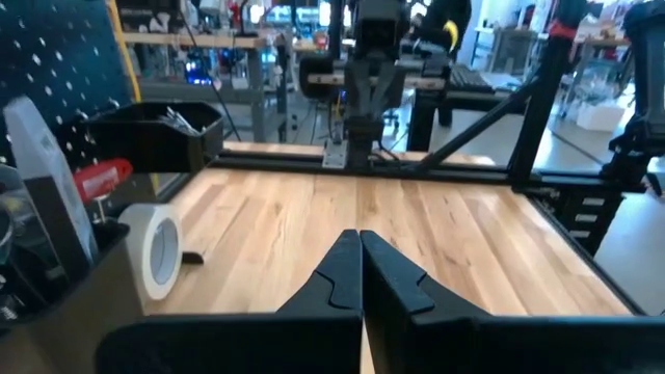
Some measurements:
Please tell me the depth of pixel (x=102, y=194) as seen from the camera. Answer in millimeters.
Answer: 288
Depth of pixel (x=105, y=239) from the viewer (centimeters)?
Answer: 25.1
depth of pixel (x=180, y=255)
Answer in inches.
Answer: 18.2
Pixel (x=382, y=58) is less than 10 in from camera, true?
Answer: nope
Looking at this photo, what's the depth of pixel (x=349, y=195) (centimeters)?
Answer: 69.6
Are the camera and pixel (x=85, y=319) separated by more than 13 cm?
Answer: yep
